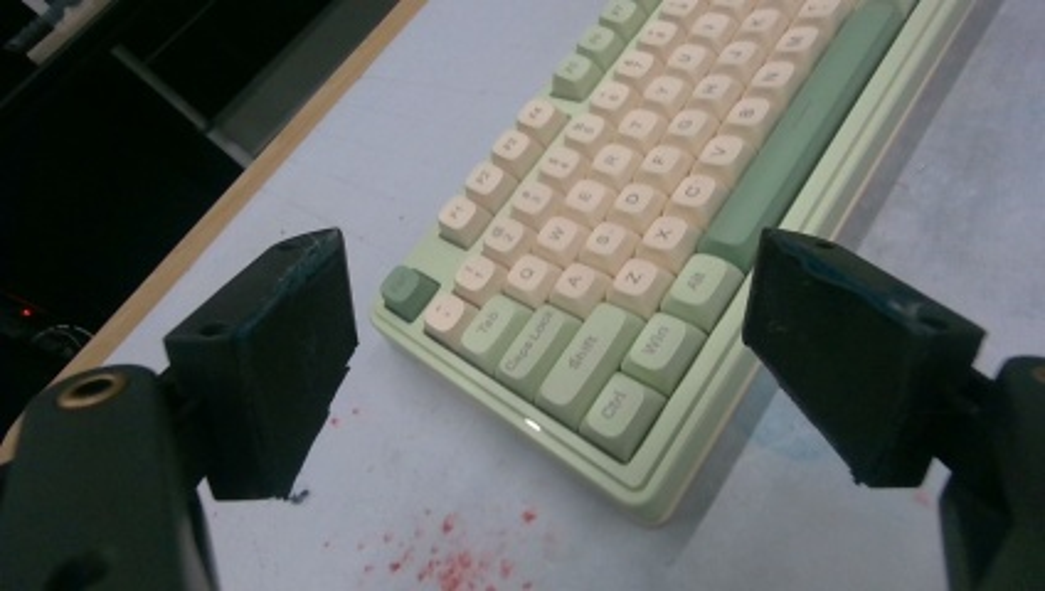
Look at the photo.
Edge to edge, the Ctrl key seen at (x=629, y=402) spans 0.017 meters.
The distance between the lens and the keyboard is 0.197 meters.
